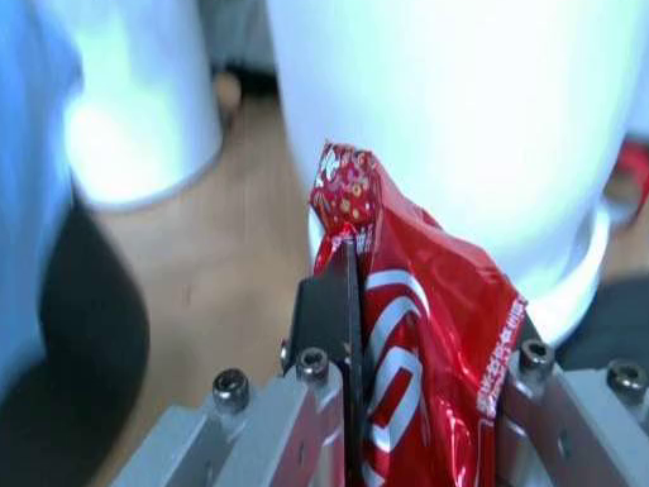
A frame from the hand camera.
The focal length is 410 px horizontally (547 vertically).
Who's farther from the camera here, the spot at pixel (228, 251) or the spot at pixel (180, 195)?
The spot at pixel (180, 195).
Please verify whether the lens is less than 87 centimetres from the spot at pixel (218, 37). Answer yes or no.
No.
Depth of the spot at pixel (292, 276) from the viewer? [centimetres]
76.2 centimetres.
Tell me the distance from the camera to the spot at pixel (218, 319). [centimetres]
72.1 centimetres.
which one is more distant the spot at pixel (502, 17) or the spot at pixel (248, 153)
The spot at pixel (248, 153).
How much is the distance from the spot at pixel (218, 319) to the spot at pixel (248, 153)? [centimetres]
48.1 centimetres.
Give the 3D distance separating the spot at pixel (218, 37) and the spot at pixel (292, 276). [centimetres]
69.5 centimetres.
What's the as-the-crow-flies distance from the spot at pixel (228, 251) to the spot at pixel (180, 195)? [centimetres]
24.1 centimetres.
